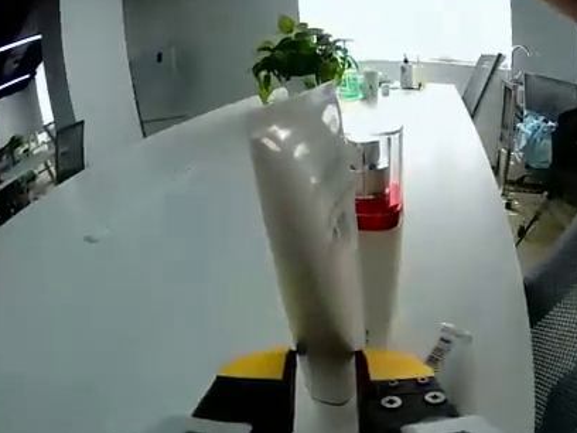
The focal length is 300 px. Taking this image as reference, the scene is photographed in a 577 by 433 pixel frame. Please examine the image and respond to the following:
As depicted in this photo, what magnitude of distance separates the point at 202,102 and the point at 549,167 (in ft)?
10.558

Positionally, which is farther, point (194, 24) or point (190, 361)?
point (194, 24)

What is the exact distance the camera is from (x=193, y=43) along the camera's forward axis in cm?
274.4

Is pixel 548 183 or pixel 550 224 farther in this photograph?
pixel 550 224

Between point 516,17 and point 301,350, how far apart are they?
8.769 feet

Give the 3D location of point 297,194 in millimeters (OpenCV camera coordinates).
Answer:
(2, -5, 71)

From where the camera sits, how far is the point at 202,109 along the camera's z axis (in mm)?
3097

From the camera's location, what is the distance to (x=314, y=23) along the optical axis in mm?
2179

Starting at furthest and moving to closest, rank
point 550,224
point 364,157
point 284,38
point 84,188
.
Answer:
point 550,224, point 284,38, point 84,188, point 364,157

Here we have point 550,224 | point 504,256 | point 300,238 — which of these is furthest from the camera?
point 550,224

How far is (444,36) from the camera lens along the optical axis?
178.0 centimetres

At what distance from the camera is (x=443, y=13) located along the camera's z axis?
168.5cm

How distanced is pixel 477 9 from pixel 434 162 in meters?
2.158

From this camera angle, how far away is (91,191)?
0.639m

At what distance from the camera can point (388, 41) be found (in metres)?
2.012

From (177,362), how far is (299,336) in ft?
0.549

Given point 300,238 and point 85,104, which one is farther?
point 85,104

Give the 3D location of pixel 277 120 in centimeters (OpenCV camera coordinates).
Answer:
(-0.3, -2.1, 6.5)

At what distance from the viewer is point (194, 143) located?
836mm

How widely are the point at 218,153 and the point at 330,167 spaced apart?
66.5 cm

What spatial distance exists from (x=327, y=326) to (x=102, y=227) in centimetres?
50.0

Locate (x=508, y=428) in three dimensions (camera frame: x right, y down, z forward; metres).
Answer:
(0.137, 0.142, 0.117)

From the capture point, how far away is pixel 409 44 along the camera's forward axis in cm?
194.9
